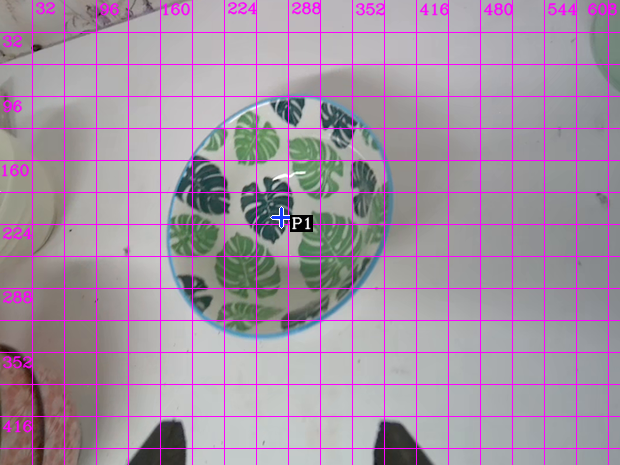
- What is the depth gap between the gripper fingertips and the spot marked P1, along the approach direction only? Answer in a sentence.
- The remaining forward travel before the fingers are even with the spot marked P1 is 160 mm.
